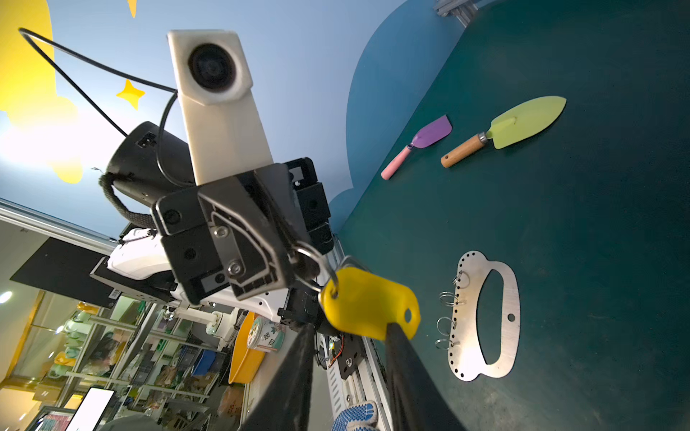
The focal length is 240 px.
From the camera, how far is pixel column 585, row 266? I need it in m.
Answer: 0.244
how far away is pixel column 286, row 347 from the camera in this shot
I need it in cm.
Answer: 71.5
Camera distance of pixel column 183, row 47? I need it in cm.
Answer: 11.0
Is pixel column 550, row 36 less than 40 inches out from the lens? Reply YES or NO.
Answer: YES.
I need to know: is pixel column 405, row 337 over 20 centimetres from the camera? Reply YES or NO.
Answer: NO.
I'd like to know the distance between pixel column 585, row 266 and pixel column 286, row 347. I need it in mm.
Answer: 723
